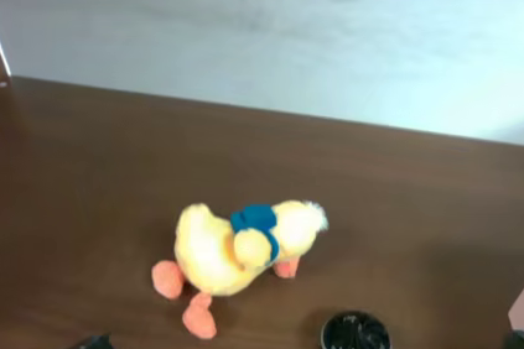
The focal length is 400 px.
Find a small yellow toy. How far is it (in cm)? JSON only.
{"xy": [226, 249], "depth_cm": 30.3}
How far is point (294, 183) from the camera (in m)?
0.48
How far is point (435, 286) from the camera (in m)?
0.37
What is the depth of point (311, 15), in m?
0.54
